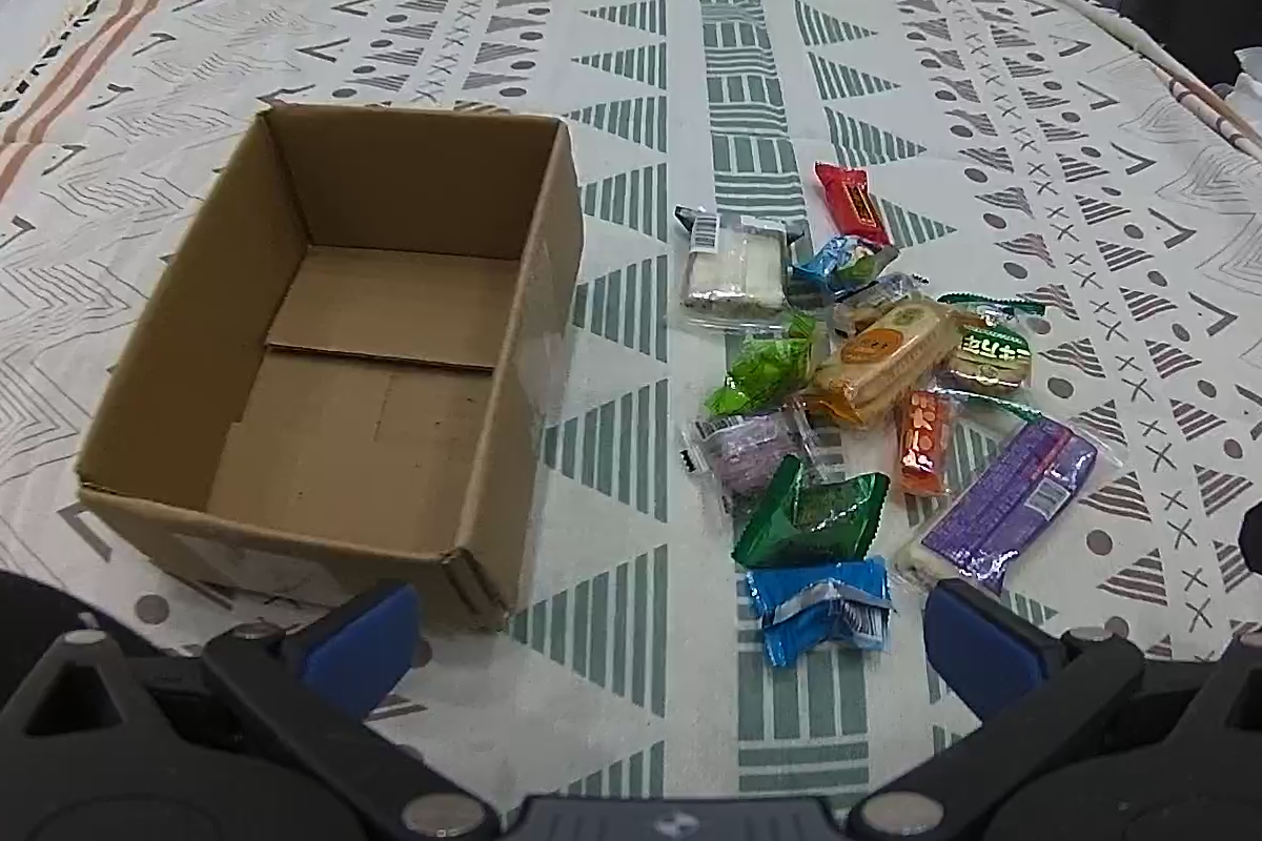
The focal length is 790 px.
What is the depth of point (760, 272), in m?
0.382
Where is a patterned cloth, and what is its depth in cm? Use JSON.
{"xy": [1023, 150], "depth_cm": 51.5}
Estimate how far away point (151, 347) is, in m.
0.250
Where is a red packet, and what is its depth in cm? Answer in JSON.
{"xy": [853, 211], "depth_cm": 42.6}
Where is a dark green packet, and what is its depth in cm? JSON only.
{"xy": [800, 525], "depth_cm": 30.0}
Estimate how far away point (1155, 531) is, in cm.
34.4
